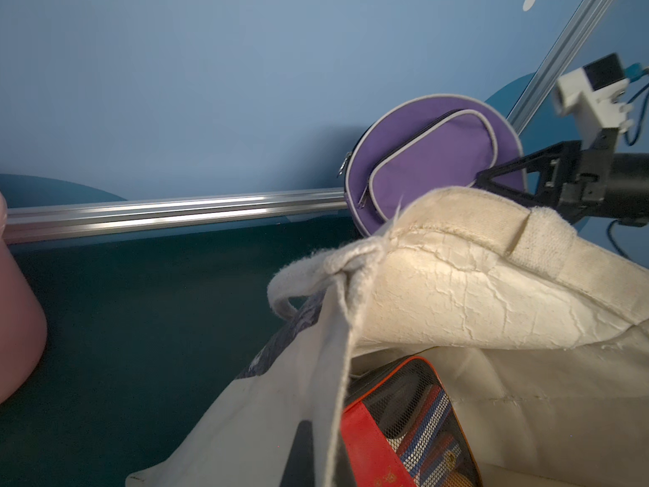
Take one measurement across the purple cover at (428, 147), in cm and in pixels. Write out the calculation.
True size ~ 19.1 cm
Edge pixels: (345, 190), (497, 113)
Size in pixels = sqrt((497 - 345)**2 + (190 - 113)**2) = 170 px
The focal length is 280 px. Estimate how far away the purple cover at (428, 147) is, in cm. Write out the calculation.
Distance = focal length * true size / size in pixels = 280 * 19.1 / 170 = 31.5 cm
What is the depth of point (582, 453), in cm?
21.6
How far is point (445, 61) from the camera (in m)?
0.50
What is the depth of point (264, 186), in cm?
52.0
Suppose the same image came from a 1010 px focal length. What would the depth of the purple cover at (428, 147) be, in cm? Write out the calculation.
Distance = focal length * true size / size in pixels = 1010 * 19.1 / 170 = 113.5 cm
